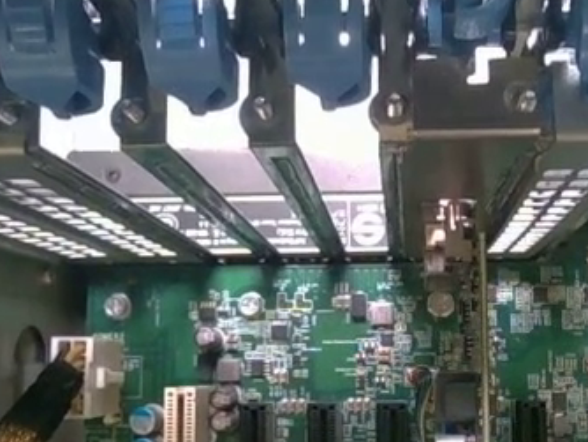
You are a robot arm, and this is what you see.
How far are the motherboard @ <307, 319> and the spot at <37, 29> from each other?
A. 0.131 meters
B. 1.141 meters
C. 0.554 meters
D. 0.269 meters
A
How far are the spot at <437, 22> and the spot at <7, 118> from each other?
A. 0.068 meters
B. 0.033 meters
A
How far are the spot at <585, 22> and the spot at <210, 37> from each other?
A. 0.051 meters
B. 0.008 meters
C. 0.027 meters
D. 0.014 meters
A
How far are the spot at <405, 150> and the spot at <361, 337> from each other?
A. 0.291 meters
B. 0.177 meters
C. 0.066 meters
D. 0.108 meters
D
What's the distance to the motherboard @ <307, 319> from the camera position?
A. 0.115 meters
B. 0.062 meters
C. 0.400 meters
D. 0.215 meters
D
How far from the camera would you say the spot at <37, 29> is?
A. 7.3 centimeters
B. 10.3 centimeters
B
